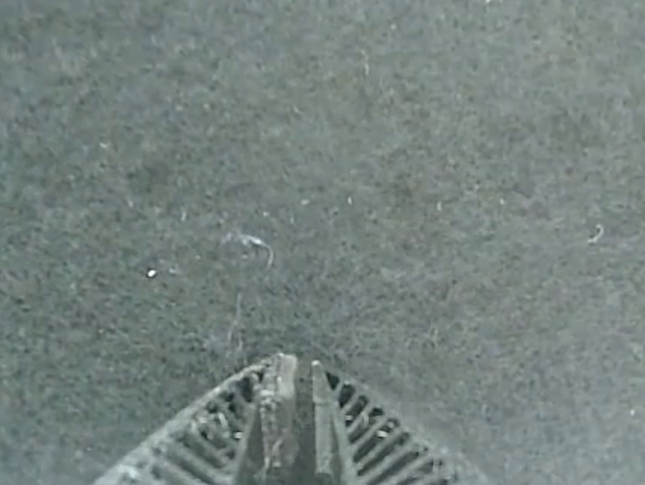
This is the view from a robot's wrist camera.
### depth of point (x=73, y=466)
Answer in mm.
Approximately 153 millimeters.

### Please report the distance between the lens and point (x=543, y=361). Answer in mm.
Approximately 148 millimeters.

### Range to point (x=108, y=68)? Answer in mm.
Approximately 162 millimeters.

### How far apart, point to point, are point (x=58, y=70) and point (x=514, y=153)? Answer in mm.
Approximately 106 millimeters.

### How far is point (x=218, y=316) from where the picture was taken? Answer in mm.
Approximately 154 millimeters.

